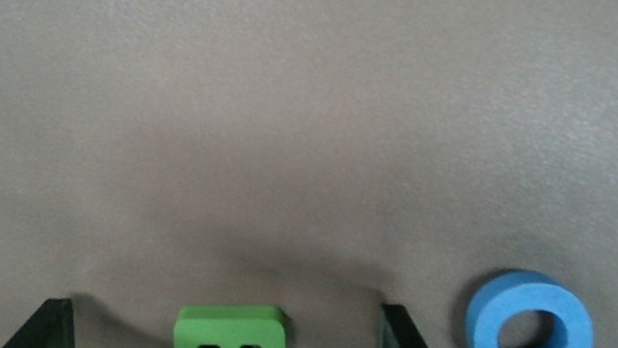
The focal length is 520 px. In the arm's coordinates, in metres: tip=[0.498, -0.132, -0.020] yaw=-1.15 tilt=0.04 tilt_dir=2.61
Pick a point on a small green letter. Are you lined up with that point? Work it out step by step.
Small green letter: at (229, 347)
Going straight down, the gripper lands at: (226, 327)
Offset right in the image ≈ 0.002 m
Offset up in the image ≈ 0.005 m (measured in the arm's xy plane; from this camera angle, the point appears below the landing spot)
Image right, in the arm's axes = (cos(yaw), sin(yaw)) = (cos(-1.15), sin(-1.15)) = (0.408, -0.913)
Image up, in the arm's axes = (-sin(yaw), cos(yaw)) = (0.913, 0.408)
Move = offset right × image right + offset up × image up = 0.002 × (0.408, -0.913) + 0.005 × (0.913, 0.408) = (0.005, 0.000) m
New position = tip + move = (0.498, -0.132) + (0.005, 0.000) = (0.503, -0.132) m
Length of the move = √(0.005² + 0.000²) = 0.005 m
Lined up (within 0.02 m)? 0.005 < 0.02, so yes
